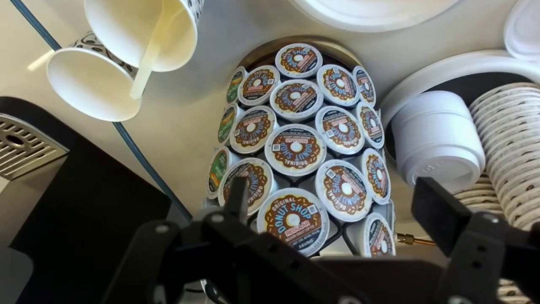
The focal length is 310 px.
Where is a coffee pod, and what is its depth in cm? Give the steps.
Location: (293, 215)
Endpoints: (264, 202), (328, 234)
Span in the image = √((328 - 264)² + (234 - 202)²) = 72 px
Physical span ≈ 5.0 cm
Depth = focal length × physical span / span in the image = 310 × 5.0 / 72 = 21.5 cm
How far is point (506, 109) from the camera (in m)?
0.356
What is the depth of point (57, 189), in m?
0.479
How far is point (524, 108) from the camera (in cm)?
34.7
